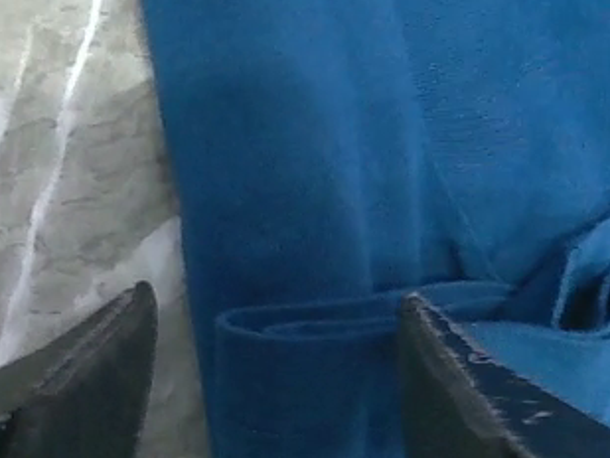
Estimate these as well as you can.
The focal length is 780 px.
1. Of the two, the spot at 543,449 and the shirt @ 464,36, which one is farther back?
The farther one is the shirt @ 464,36.
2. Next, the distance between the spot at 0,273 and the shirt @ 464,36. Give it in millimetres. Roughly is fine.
Approximately 117 millimeters.
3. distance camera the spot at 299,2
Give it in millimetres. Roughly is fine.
About 159 millimeters.
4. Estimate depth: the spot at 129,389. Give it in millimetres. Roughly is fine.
Close to 129 millimeters.
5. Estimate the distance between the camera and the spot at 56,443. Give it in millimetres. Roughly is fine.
The depth is 92 millimeters.
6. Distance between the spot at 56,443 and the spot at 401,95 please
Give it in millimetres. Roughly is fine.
Just about 113 millimeters.
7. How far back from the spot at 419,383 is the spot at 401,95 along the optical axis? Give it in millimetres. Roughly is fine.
Approximately 59 millimeters.
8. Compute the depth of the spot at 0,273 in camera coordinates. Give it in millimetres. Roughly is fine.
150 millimeters from the camera.
